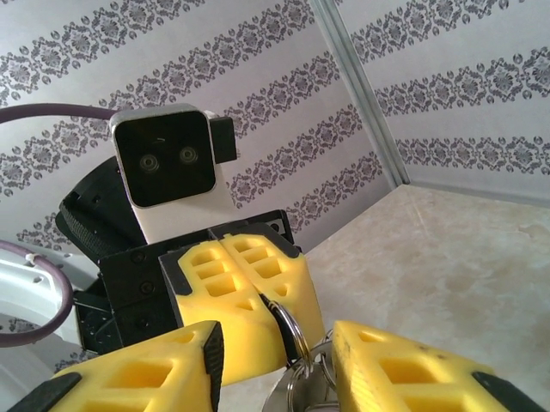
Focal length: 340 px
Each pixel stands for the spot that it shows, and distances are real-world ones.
Q1. Compute the norm of the vector from pixel column 161, row 75 to pixel column 492, row 157. Roughly is fine.
A1. 658 mm

Q2. Estimate the camera's range to pixel column 62, row 272. Roughly is fine.
A2. 278 mm

Q3. Camera-wise, pixel column 82, row 280 or pixel column 194, row 365, which is closer?
A3. pixel column 194, row 365

Q4. From the camera's point of view, is pixel column 492, row 157 or pixel column 320, row 166 farther away?
A4. pixel column 320, row 166

Q5. What is the true 3D distance from pixel column 290, row 65 to pixel column 62, row 272? Roughly is fine.
A5. 649 mm

Q6. what is distance of pixel column 161, row 75 to the camera
Roughly is fine.
A6. 681 mm

Q7. Could you estimate how far pixel column 290, row 65 is from the camera? Roughly is fine.
A7. 762 mm

Q8. Estimate, in the real 3D scene, the distance from pixel column 82, row 280 to pixel column 194, row 365. Roughly is fine.
A8. 261 mm

